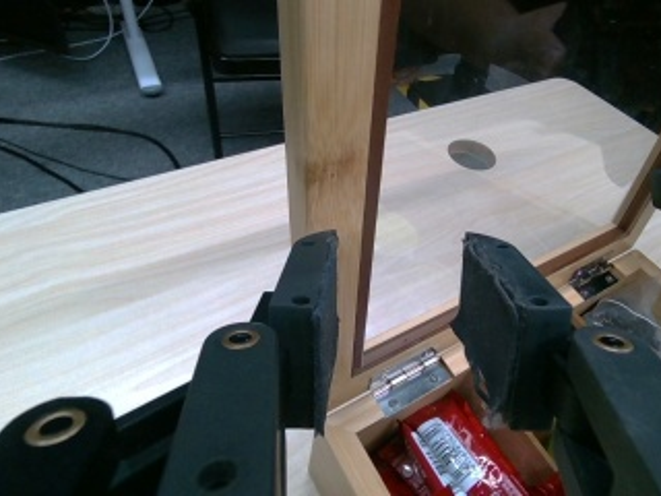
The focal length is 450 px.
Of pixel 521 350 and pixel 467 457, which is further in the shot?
pixel 467 457

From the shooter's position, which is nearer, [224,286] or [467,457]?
[467,457]

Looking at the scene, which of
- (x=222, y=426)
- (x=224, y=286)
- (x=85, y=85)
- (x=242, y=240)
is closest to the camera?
(x=222, y=426)

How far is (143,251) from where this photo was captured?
331 mm

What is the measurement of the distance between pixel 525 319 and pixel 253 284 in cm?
26.3

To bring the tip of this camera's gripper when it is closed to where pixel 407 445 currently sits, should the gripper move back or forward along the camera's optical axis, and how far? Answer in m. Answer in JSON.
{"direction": "forward", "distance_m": 0.083}

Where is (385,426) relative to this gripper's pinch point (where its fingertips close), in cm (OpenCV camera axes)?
(0.7, 7.2, 8.6)

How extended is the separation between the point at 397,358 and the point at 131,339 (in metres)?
0.176

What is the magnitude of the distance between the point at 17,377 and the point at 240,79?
3.557 feet

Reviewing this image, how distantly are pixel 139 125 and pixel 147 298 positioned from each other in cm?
128.7

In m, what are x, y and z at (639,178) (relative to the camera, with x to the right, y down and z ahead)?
(0.172, -0.039, 0.236)

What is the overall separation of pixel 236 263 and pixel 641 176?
26.3 centimetres

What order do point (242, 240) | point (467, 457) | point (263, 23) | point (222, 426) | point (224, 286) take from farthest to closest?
point (263, 23) → point (242, 240) → point (224, 286) → point (467, 457) → point (222, 426)

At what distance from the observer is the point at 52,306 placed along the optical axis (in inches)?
11.66

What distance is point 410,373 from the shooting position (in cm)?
20.3

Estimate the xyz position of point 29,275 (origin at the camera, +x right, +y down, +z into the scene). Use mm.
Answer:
(-198, 19, 310)

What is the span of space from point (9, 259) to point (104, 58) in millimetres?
1612

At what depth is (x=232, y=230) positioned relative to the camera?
1.152 feet

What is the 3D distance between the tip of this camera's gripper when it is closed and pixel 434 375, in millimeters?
110

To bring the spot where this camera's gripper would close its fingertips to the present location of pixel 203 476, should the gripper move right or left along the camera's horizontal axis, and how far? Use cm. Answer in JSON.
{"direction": "left", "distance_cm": 3.1}

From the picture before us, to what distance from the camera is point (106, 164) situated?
130.5cm

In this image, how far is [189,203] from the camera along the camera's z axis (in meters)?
0.366

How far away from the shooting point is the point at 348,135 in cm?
10.9

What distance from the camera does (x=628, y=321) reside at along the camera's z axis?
24.4cm

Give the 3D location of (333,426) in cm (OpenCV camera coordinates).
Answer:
(0.2, 7.4, 18.5)

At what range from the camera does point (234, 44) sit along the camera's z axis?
99.4 cm

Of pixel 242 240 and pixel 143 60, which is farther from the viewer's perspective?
pixel 143 60
